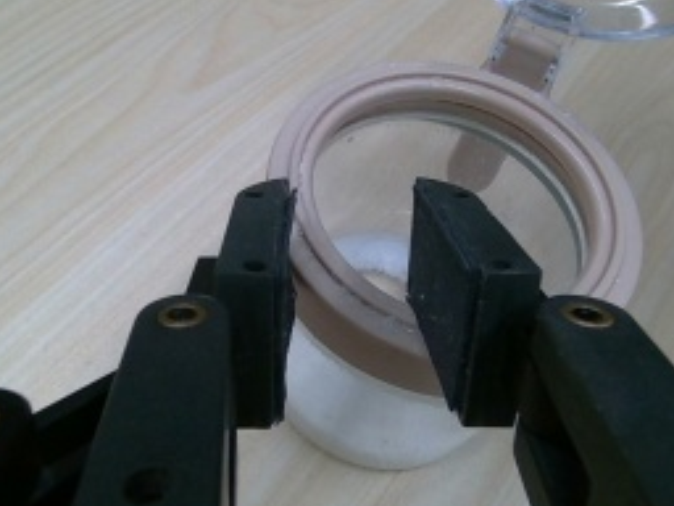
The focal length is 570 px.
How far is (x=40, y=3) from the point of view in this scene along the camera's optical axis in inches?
10.62

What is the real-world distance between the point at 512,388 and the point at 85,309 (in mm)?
154

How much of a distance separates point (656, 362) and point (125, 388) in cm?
5.9

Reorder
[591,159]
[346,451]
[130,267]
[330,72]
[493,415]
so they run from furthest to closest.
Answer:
[330,72], [130,267], [346,451], [591,159], [493,415]

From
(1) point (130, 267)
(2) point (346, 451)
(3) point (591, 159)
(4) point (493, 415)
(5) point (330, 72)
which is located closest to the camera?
(4) point (493, 415)

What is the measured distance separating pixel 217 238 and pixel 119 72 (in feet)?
0.333

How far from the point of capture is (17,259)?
198 millimetres

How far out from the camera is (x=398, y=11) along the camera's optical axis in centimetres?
29.8

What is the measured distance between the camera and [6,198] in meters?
0.210

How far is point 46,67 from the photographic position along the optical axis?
0.812 feet

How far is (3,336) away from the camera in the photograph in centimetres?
18.3

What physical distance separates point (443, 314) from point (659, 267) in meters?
0.183

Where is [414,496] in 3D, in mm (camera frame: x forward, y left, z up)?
(176, -23, -73)

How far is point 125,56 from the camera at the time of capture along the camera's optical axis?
0.843 ft

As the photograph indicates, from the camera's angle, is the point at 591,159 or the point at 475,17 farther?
the point at 475,17

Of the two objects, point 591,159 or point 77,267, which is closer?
point 591,159

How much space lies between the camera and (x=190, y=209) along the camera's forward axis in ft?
0.715

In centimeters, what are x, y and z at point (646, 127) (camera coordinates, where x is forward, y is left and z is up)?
(27.7, -14.8, 6.0)

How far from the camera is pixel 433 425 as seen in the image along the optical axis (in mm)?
179

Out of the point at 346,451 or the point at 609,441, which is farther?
the point at 346,451

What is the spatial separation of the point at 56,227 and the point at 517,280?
0.181 metres

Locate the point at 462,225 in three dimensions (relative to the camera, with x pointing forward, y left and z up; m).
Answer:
(0.093, -0.020, 0.005)

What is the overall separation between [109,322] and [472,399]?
0.467 ft
